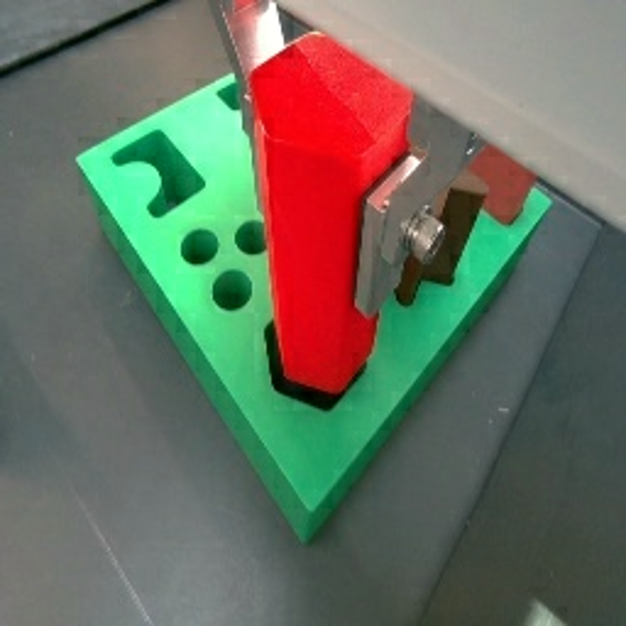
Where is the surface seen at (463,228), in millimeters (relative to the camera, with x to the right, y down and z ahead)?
(80, -32, 193)

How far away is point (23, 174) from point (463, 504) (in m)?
0.379

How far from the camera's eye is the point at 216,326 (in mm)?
198

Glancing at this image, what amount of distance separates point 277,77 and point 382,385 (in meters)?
0.115

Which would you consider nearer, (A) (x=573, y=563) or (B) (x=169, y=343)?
(A) (x=573, y=563)

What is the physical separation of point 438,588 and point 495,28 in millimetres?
187

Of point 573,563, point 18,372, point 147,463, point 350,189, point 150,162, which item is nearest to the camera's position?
point 350,189

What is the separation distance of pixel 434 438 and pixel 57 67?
0.443 metres

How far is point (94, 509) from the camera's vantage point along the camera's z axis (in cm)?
20.2

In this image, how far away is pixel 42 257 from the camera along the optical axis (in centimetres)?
27.7

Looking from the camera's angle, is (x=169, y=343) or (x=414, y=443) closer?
(x=414, y=443)

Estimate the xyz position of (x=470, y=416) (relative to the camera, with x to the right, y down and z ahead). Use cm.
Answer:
(10.3, 4.9, 23.8)

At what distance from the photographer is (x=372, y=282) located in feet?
0.447

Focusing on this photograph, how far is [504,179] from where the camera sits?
23.2 cm

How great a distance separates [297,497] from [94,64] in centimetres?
40.4

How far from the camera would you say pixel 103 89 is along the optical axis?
374 millimetres

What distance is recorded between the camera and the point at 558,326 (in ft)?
0.866

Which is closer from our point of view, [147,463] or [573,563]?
[573,563]

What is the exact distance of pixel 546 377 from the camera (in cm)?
23.8

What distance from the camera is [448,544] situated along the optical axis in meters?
0.204

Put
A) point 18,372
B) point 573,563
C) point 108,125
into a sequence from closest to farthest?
point 573,563 → point 18,372 → point 108,125

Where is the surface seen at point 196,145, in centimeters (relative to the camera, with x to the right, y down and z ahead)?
(-7.6, -8.7, 26.3)

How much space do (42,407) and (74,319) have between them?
0.159ft
